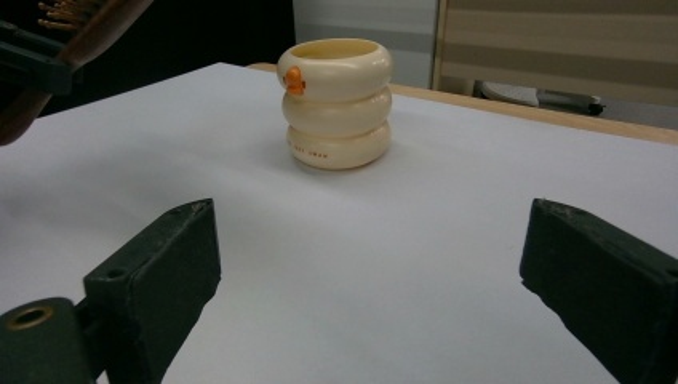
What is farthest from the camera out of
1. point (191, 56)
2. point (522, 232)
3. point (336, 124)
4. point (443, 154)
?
point (191, 56)

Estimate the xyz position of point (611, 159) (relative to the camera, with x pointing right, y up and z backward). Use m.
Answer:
(0.251, 0.030, -0.317)

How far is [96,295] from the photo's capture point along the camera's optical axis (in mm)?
59

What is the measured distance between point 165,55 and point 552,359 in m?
1.60

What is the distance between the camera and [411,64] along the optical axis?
58.98 inches

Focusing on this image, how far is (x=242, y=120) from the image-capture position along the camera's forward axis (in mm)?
439

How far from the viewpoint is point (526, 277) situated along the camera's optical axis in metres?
0.10

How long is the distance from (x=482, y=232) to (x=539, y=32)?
1281mm

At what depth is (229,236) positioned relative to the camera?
0.846 ft

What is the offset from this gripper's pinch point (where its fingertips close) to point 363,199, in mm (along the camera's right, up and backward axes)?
(12, 0, -175)

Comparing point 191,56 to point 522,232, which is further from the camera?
point 191,56

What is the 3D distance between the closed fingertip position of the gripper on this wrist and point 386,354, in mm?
101

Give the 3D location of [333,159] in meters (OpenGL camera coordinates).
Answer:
(-0.004, 0.029, -0.310)

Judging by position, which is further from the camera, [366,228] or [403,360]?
[366,228]

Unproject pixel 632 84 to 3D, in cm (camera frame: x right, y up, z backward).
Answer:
(97.1, 35.4, -113.8)

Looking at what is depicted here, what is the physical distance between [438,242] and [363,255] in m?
0.05

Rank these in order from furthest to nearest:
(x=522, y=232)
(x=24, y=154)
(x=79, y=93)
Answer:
1. (x=79, y=93)
2. (x=24, y=154)
3. (x=522, y=232)

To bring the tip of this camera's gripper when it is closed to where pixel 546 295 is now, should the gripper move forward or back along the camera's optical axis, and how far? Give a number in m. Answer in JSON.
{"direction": "back", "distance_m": 0.024}

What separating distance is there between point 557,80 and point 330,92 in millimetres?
1314

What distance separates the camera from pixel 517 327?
0.18 m

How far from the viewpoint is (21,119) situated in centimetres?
24.9

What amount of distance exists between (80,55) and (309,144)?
171mm

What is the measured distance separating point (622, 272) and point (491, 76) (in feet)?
4.95

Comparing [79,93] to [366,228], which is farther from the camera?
[79,93]

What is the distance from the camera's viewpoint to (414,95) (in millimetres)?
530

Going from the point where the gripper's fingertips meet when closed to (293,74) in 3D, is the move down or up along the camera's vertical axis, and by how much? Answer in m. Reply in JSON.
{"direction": "up", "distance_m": 0.099}

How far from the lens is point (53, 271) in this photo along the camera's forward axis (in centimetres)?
23.6
